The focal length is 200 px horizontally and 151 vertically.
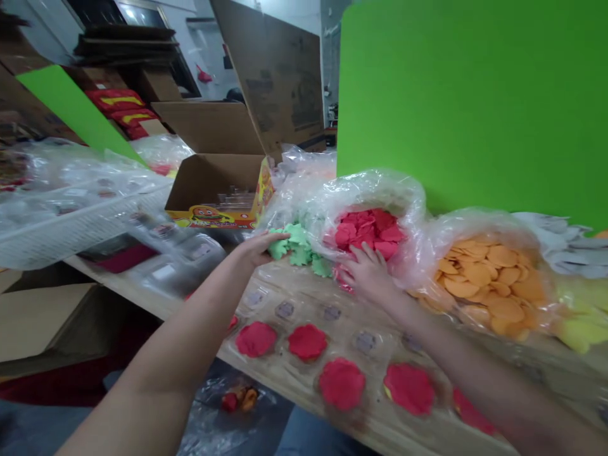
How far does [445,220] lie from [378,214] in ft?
0.59

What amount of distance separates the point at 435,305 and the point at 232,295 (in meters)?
0.41

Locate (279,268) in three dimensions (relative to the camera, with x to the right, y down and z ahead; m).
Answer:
(-0.060, 0.135, 0.502)

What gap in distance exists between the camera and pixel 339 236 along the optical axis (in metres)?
0.51

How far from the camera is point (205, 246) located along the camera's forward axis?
1.697ft

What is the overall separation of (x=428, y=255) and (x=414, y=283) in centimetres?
8.5

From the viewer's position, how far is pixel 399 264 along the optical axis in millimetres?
435

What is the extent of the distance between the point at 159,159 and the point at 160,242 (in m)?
1.05

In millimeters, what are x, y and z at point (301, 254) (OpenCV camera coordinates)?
(-7, 97, 546)

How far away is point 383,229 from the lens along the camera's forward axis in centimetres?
53.8

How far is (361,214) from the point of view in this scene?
545mm

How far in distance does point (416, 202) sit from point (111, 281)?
0.82 m

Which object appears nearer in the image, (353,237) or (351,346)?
(351,346)

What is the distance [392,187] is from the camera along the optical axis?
17.27 inches

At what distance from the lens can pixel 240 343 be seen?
372mm

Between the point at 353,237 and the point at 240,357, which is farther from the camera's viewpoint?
the point at 353,237

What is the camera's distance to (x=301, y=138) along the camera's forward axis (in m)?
1.09

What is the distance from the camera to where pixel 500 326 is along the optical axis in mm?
347

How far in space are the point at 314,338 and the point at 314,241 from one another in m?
0.24

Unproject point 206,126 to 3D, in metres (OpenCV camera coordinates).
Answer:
(-0.208, -0.290, 0.437)
